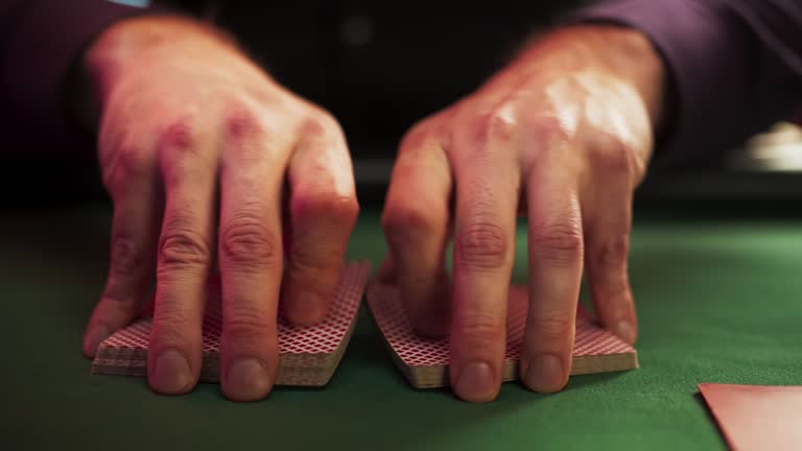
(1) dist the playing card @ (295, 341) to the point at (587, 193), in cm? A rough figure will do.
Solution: ~12 cm
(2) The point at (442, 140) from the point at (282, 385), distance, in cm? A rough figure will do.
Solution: 11 cm or so.
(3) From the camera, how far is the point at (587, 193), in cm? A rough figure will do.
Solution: The depth is 34 cm.
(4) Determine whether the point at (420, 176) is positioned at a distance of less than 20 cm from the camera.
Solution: No.
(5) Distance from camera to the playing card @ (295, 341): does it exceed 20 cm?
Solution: Yes.
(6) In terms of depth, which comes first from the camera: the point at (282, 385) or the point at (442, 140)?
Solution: The point at (282, 385), by the look of it.
